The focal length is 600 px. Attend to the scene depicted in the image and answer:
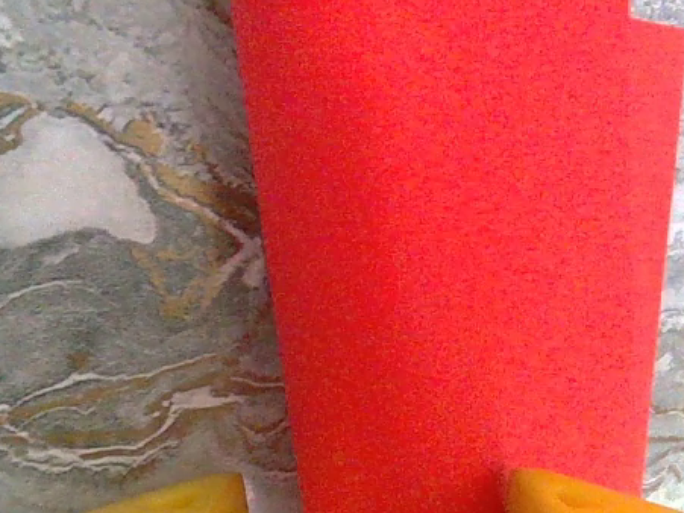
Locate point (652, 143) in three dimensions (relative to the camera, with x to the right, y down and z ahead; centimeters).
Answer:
(6.9, -2.5, 13.0)

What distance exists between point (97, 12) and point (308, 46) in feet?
0.098

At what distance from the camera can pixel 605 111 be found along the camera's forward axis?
102 millimetres

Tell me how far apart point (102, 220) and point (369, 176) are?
0.038 m

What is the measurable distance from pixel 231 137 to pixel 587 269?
0.066 meters

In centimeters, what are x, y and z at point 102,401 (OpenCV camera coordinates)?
(-3.5, 2.1, 8.8)

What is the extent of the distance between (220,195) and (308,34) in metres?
0.029

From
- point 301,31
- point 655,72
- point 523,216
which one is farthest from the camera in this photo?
point 655,72

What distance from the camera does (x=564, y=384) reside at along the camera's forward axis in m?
0.108

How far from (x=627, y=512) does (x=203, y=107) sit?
0.080m

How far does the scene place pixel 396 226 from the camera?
8.3 centimetres

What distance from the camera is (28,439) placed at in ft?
0.277

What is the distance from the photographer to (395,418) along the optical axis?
88 mm

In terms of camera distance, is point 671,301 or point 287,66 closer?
point 287,66

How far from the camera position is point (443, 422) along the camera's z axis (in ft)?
0.300

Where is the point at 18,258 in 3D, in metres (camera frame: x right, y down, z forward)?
(-0.043, 0.000, 0.081)

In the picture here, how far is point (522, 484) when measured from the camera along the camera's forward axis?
83 millimetres

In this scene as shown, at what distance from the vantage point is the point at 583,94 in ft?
0.323

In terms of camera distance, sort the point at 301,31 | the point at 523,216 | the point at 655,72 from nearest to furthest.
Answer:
the point at 301,31 < the point at 523,216 < the point at 655,72

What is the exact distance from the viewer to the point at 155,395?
0.301ft

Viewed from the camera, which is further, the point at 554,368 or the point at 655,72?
the point at 655,72

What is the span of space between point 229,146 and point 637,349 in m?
0.102
